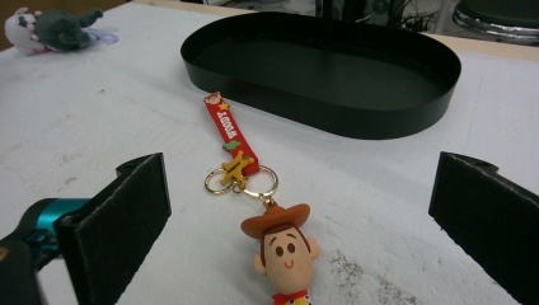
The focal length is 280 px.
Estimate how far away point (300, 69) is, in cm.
31.1
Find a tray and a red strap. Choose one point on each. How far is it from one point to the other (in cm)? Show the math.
Tray: at (357, 79), depth ≈ 28.4 cm
Red strap: at (237, 144), depth ≈ 22.6 cm
Offset across the image ≈ 13.6 cm
Depth offset = 28.4 - 22.6 = 5.8 cm
Total distance = √(offset across the image² + depth offset²) = √(13.6² + 5.8²) = 14.8 cm
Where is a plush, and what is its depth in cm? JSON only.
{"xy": [42, 32], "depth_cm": 40.4}
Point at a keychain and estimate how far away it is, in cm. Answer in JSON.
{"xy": [286, 256], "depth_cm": 13.8}
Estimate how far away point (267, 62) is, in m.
0.331
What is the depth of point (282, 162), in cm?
21.5
